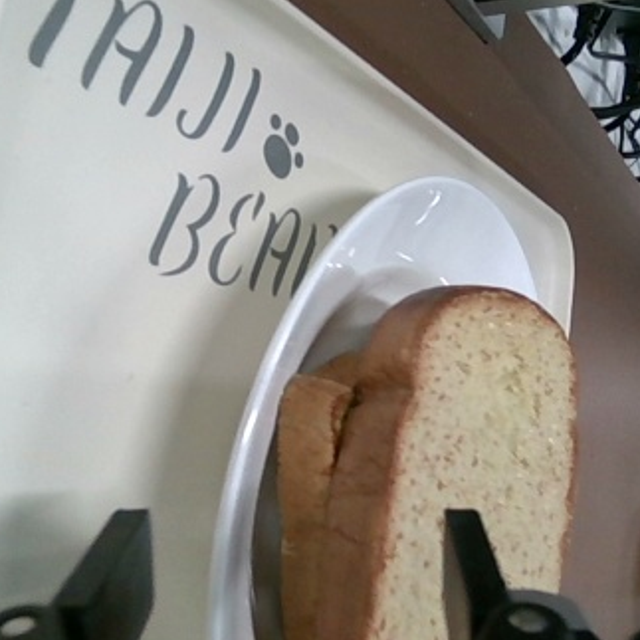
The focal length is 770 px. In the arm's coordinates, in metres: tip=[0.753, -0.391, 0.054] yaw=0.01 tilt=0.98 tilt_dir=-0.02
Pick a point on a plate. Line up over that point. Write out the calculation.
Plate: pixel (432, 230)
Spot straight below the gripper: (205, 515)
Gap right in the picture ≈ 0.125 m
Gap up in the picture ≈ 0.057 m
Picture right, in the arm's axes = (cos(yaw), sin(yaw)) = (cos(0.01), sin(0.01)) = (1.000, 0.010)
Picture up, in the arm's axes = (-sin(yaw), cos(yaw)) = (-0.010, 1.000)
Move = gap right * picture right + gap up * picture up = 0.125 * (1.000, 0.010) + 0.057 * (-0.010, 1.000) = (0.124, 0.058) m
New position = tip + move = (0.753, -0.391) + (0.124, 0.058) = (0.877, -0.333) m
Length of the move = sqrt(0.124^2 + 0.058^2) = 0.137 m
Lined up before moving (within 0.02 m)? 0.137 >= 0.02, so no
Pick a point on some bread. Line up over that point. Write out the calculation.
Bread: pixel (460, 419)
Spot straight below the gripper: (205, 515)
Gap right in the picture ≈ 0.069 m
Gap up in the picture ≈ 0.008 m
Picture right, in the arm's axes = (cos(yaw), sin(yaw)) = (cos(0.01), sin(0.01)) = (1.000, 0.010)
Picture up, in the arm's axes = (-sin(yaw), cos(yaw)) = (-0.010, 1.000)
Move = gap right * picture right + gap up * picture up = 0.069 * (1.000, 0.010) + 0.008 * (-0.010, 1.000) = (0.069, 0.009) m
New position = tip + move = (0.753, -0.391) + (0.069, 0.009) = (0.822, -0.382) m
Length of the move = sqrt(0.069^2 + 0.009^2) = 0.070 m
Lined up before moving (within 0.02 m)? 0.070 >= 0.02, so no
